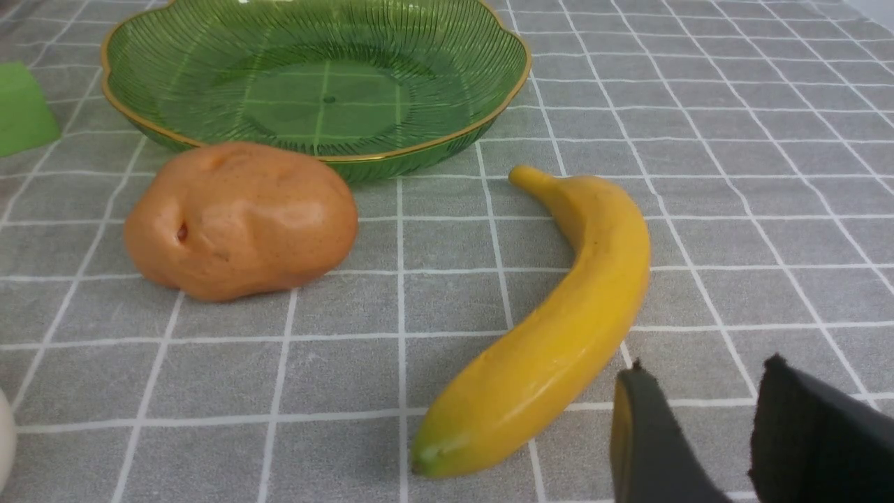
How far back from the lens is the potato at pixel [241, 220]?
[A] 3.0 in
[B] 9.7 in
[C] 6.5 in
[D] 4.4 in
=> [B]
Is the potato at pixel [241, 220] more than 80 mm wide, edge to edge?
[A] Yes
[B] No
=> [B]
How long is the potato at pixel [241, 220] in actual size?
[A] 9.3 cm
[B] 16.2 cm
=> [A]
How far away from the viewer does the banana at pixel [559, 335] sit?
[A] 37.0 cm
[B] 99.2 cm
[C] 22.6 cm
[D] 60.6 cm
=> [C]
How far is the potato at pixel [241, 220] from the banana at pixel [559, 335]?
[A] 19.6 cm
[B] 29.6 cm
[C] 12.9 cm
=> [C]
